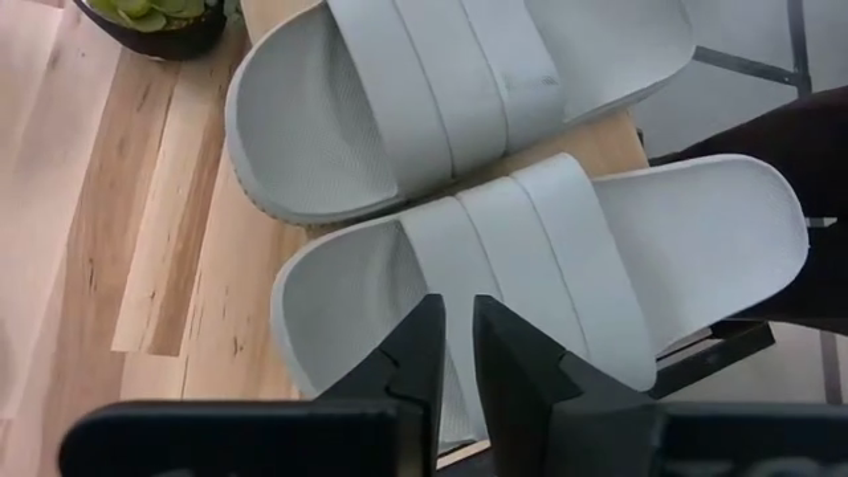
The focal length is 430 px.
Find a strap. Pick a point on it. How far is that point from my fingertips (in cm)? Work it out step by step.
Where the fingertips would meet: pixel (467, 317), depth ≈ 11.0 cm
Strap: pixel (369, 20), depth ≈ 16.7 cm
Forward = object depth - fingertip depth = 16.7 - 11.0 = 5.7 cm
Right of the fingertips ≈ -3.3 cm
Down from the fingertips ≈ -10.6 cm
Total distance = sqrt(forward^2 + right^2 + down^2) = sqrt(5.7^2 + (-3.3)^2 + (-10.6)^2) = 12.5 cm
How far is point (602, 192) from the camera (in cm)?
19.8
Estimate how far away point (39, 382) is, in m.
0.281
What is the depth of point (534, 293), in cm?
14.4
